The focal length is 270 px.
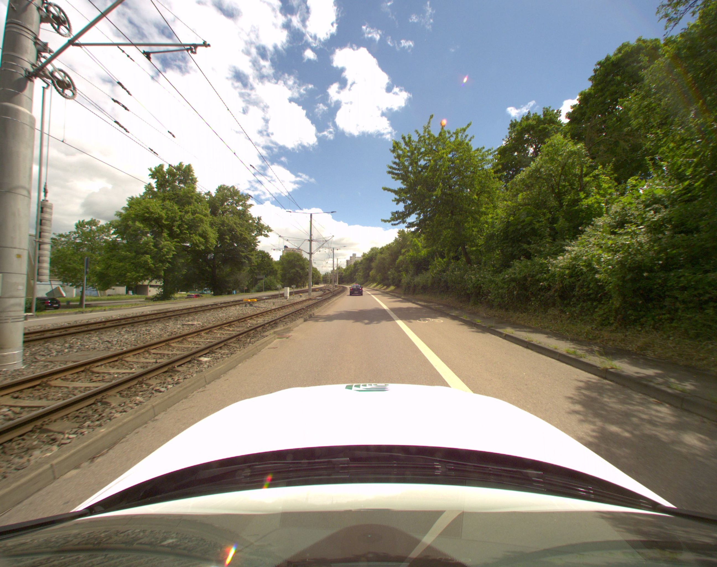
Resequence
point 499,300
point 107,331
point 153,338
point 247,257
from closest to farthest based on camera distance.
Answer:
point 153,338
point 107,331
point 499,300
point 247,257

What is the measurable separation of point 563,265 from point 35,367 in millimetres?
12328

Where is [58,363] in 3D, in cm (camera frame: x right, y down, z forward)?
(-597, 157, 526)

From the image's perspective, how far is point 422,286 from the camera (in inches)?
983

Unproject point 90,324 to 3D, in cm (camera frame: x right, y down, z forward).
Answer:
(-969, 150, 954)

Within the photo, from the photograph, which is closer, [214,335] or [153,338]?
[153,338]

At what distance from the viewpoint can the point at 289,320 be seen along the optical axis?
36.5 feet

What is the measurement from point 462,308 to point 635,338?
28.1ft

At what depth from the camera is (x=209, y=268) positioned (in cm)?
3349

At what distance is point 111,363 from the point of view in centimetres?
534

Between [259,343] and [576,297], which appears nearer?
[259,343]

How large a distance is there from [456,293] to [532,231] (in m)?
6.77

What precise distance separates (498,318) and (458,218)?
5.73 meters

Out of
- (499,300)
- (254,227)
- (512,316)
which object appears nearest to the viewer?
(512,316)

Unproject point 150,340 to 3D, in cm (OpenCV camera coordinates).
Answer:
(-586, 158, 736)

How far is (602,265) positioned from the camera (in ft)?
20.3

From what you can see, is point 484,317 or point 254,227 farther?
point 254,227

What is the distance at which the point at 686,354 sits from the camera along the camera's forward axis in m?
4.57

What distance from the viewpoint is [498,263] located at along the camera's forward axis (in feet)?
44.0

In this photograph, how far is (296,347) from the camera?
20.9 feet

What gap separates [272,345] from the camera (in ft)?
22.1

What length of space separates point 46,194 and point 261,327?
5.96 meters

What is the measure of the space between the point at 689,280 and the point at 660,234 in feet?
6.82
